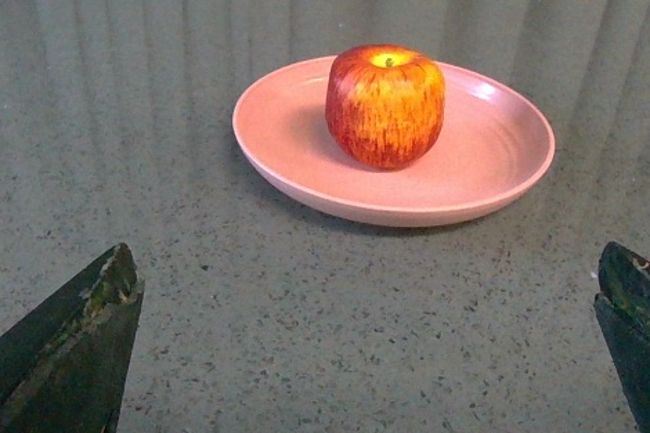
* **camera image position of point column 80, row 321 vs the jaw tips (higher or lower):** lower
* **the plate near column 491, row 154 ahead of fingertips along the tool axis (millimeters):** 217
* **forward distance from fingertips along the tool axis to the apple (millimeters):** 188
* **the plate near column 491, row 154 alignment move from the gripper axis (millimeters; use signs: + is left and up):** [-107, -114]
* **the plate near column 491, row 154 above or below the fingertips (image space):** above
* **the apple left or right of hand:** right
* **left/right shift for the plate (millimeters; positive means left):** -107
